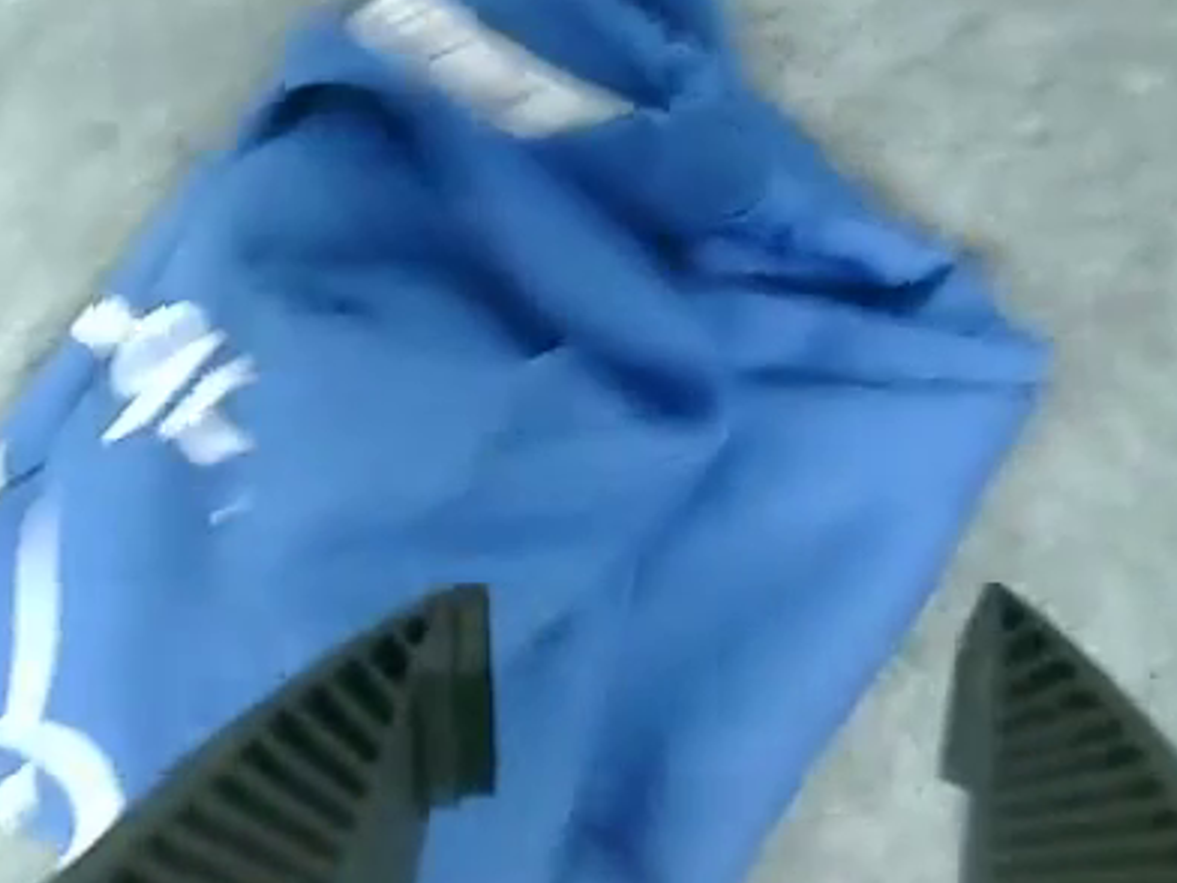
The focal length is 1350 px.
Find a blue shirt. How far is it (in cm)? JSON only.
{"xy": [484, 421], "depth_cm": 19.8}
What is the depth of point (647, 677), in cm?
21.3
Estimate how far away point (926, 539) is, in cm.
20.6
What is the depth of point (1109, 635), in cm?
22.5
